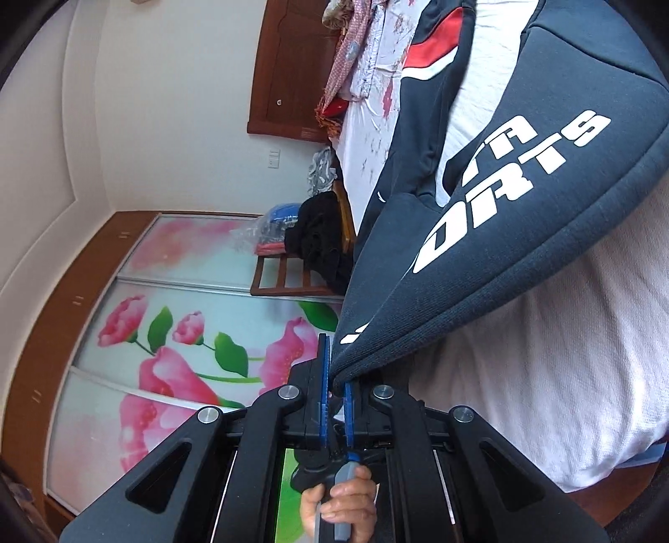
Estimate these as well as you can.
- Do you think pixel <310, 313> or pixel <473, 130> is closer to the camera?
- Between pixel <310, 313> and pixel <473, 130>, the one closer to the camera is pixel <473, 130>.
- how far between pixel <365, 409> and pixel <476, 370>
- The actual distance between pixel <365, 409> and pixel <476, 370> is close to 0.20 m.
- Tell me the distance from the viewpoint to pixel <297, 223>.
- The z-distance from the camera to pixel <297, 223> is 1.26 m.
